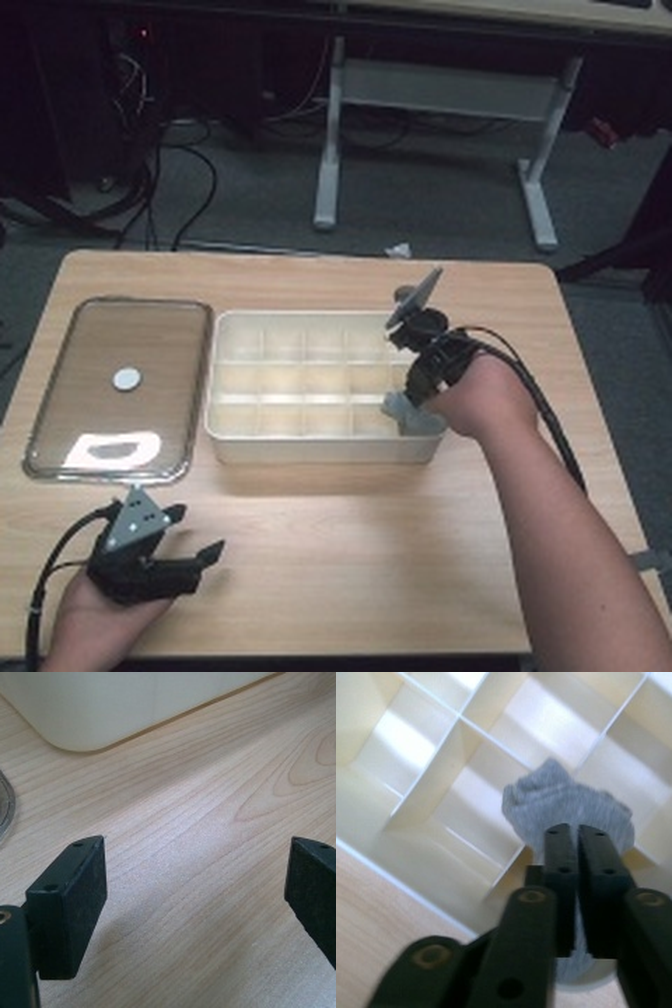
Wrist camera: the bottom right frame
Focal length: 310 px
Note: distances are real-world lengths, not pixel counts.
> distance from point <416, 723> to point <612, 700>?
~11.7 cm.
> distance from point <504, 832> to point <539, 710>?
~7.6 cm.
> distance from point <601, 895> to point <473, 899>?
~8.3 cm.
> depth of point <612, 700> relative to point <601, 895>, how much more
~9.7 cm.
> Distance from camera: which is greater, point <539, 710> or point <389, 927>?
Point <389, 927>.
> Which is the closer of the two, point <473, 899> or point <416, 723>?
Point <473, 899>.
